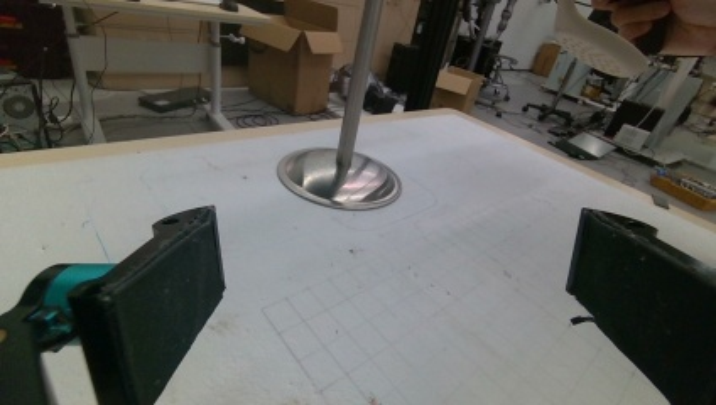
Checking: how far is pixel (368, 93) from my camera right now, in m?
2.53 m
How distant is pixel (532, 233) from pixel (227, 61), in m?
2.53 m
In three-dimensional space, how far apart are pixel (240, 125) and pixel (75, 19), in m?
0.83 m
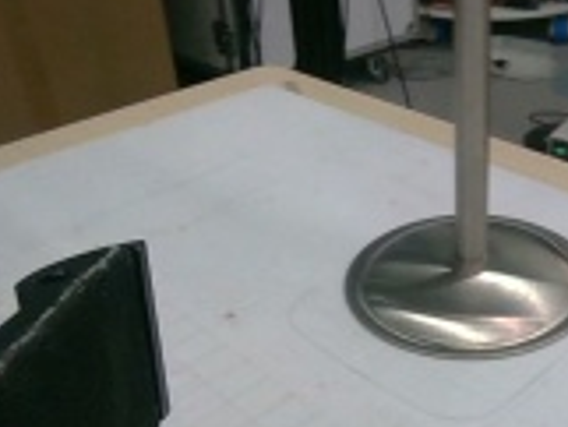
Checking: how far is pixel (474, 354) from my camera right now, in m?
0.38 m
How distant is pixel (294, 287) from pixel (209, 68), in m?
2.21 m
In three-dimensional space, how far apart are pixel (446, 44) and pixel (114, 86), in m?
1.44 m
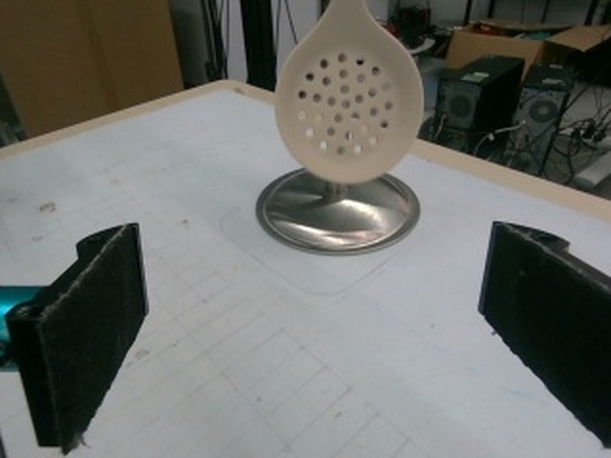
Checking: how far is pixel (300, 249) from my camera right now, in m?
0.33 m
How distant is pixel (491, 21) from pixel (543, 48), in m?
0.61 m
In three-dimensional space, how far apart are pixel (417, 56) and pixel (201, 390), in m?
3.12 m
